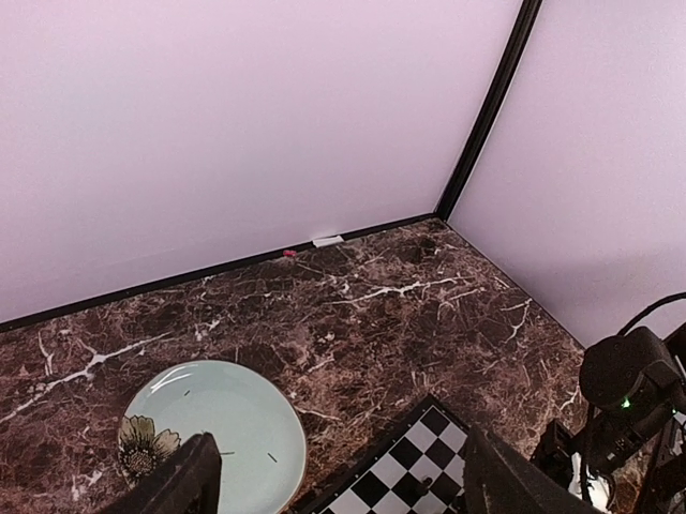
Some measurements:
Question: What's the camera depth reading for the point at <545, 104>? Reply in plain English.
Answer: Close to 64.3 cm.

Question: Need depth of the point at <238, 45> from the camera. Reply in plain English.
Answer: It's 37.2 cm away.

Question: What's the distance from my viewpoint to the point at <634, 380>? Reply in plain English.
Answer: 18.9 cm, roughly.

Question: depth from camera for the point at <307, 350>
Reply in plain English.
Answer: Around 47.4 cm.

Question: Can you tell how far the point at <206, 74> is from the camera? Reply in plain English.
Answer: I'd say 37.4 cm.

